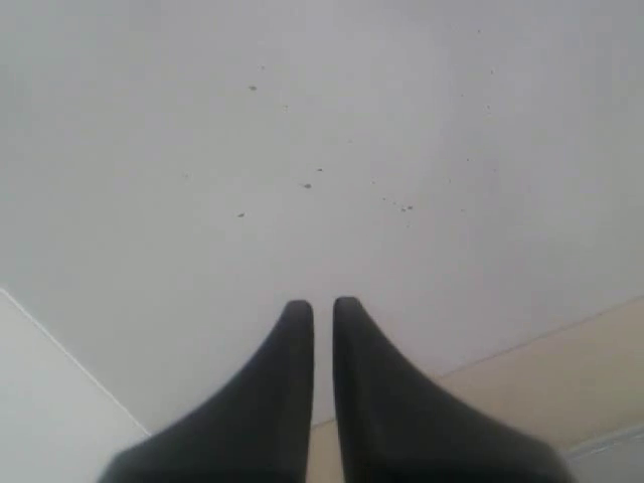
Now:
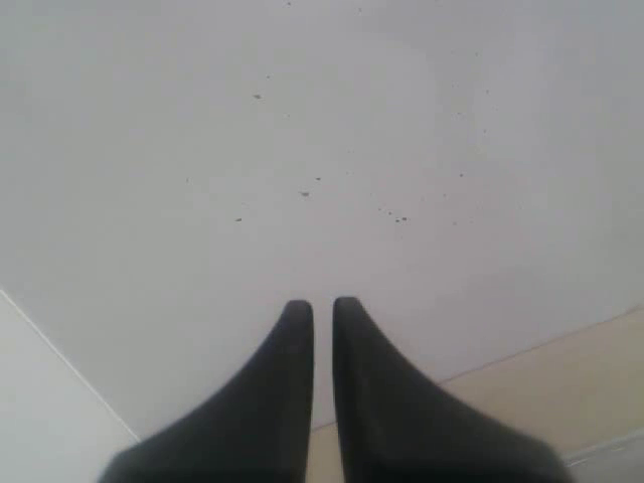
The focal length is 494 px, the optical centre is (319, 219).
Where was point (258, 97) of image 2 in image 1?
[253, 88]
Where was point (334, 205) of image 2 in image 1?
[336, 197]
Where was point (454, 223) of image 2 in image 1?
[459, 213]
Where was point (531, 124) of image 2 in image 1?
[537, 108]
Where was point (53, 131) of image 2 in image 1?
[48, 130]
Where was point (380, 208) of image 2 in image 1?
[383, 199]
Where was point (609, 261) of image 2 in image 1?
[620, 246]
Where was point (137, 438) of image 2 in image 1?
[146, 433]
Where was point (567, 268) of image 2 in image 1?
[576, 255]
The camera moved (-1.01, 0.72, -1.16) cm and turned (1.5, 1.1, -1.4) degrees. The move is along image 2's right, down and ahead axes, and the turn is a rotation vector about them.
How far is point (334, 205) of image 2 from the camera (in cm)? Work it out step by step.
In image 1: (336, 197)
Lens distortion: small
Without the rotation = (336, 197) rotated by (-1.5, -1.1, 1.4) degrees = (327, 210)
Disparity in x = 327 - 334 = -7 px, too small to triangulate
Depth: about 65.3 cm
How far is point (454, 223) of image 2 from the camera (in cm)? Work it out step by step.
In image 1: (459, 213)
Lens distortion: small
Without the rotation = (459, 213) rotated by (-1.5, -1.1, 1.4) degrees = (449, 229)
Disparity in y = 229 - 223 = 6 px, too small to triangulate
Depth: about 68.0 cm
